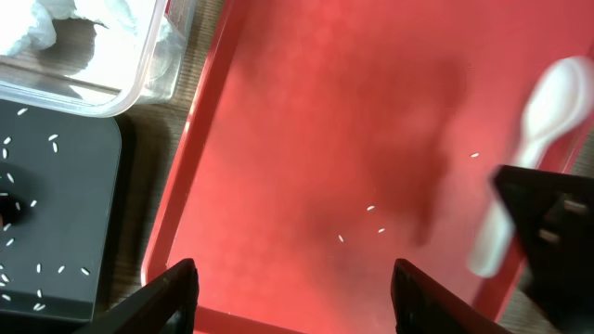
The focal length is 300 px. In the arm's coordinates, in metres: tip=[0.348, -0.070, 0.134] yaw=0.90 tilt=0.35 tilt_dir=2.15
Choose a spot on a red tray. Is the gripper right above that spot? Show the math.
Red tray: pixel (359, 91)
Where the gripper would land: (275, 187)
Error right in the picture: about 0.065 m
Error up in the picture: about 0.076 m
Picture right, in the arm's axes = (cos(yaw), sin(yaw)) = (cos(0.90), sin(0.90)) = (0.622, 0.783)
Picture up, in the arm's axes = (-sin(yaw), cos(yaw)) = (-0.783, 0.622)
Move = error right * picture right + error up * picture up = 0.065 * (0.622, 0.783) + 0.076 * (-0.783, 0.622) = (-0.019, 0.098) m
New position = tip + move = (0.348, -0.070) + (-0.019, 0.098) = (0.329, 0.028) m
Distance to move = sqrt((-0.019)^2 + 0.098^2) = 0.100 m
Lined up (within 0.02 m)? 0.100 >= 0.02, so no
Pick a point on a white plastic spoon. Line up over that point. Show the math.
White plastic spoon: pixel (560, 105)
Where the gripper would land: (275, 187)
Error right in the picture: about 0.224 m
Error up in the picture: about 0.067 m
Picture right, in the arm's axes = (cos(yaw), sin(yaw)) = (cos(0.90), sin(0.90)) = (0.622, 0.783)
Picture up, in the arm's axes = (-sin(yaw), cos(yaw)) = (-0.783, 0.622)
Move = error right * picture right + error up * picture up = 0.224 * (0.622, 0.783) + 0.067 * (-0.783, 0.622) = (0.087, 0.217) m
New position = tip + move = (0.348, -0.070) + (0.087, 0.217) = (0.435, 0.147) m
Distance to move = sqrt(0.087^2 + 0.217^2) = 0.234 m
Lined up to begin with (within 0.02 m)? 0.234 >= 0.02, so no
